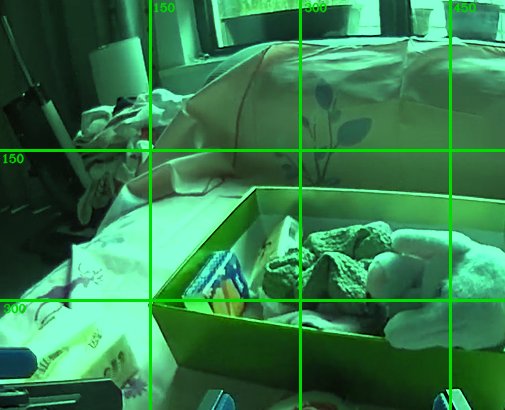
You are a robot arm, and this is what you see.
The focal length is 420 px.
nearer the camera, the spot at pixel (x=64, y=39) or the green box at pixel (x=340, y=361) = The green box at pixel (x=340, y=361).
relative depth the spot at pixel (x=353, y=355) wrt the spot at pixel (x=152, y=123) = -511 millimeters.
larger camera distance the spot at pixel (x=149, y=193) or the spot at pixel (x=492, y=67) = The spot at pixel (x=149, y=193).
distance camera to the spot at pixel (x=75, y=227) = 1427 millimeters.
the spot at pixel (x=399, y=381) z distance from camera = 243 millimeters.
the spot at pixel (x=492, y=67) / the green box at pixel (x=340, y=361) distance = 473 millimeters.
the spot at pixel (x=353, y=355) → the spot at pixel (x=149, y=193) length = 492 millimeters.
